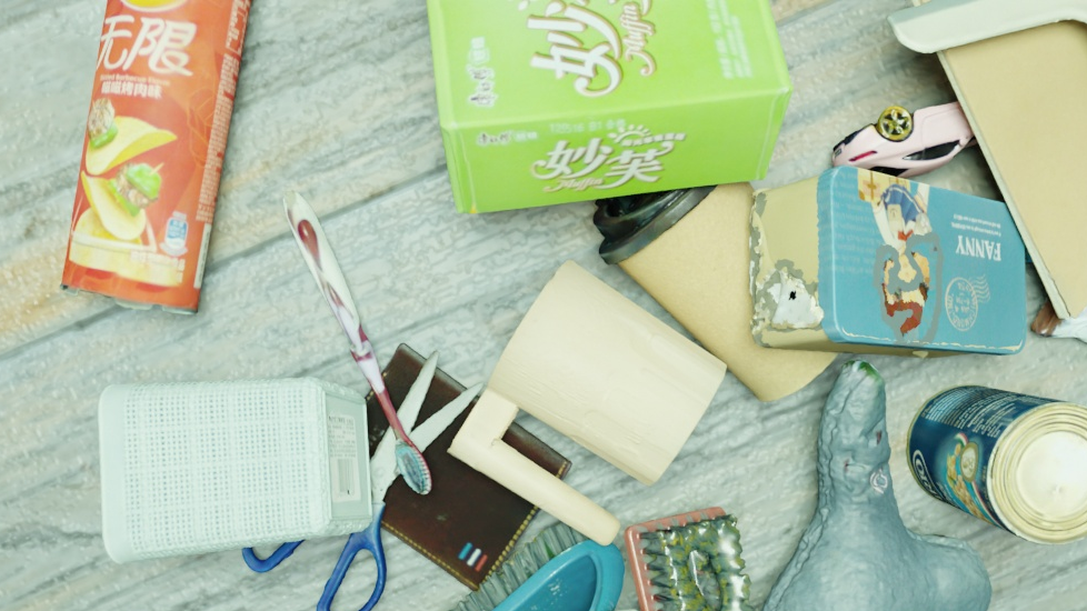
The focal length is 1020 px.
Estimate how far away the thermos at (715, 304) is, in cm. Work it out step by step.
Opposite edges: (664, 191), (769, 400)
Real size across the view ≈ 12.8 cm
Size in pixels = √((769 - 664)² + (400 - 191)²) = 234 px
Distance = focal length × real size / size in pixels = 1020 × 12.8 / 234 = 55.8 cm
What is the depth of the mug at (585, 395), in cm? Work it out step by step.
Opposite edges: (646, 310), (522, 498)
Real size across the view ≈ 12.2 cm
Size in pixels = √((646 - 522)² + (498 - 310)²) = 225 px
Distance = focal length × real size / size in pixels = 1020 × 12.2 / 225 = 55.3 cm
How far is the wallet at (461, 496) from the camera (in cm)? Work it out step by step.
Opposite edges: (366, 395), (535, 515)
Real size across the view ≈ 12.1 cm
Size in pixels = √((535 - 366)² + (515 - 395)²) = 207 px
Distance = focal length × real size / size in pixels = 1020 × 12.1 / 207 = 59.6 cm
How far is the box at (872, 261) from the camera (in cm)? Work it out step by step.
Opposite edges: (750, 261), (1025, 261)
Real size across the view ≈ 14.6 cm
Size in pixels = 1025 - 750 = 275 px
Distance = focal length × real size / size in pixels = 1020 × 14.6 / 275 = 54.2 cm
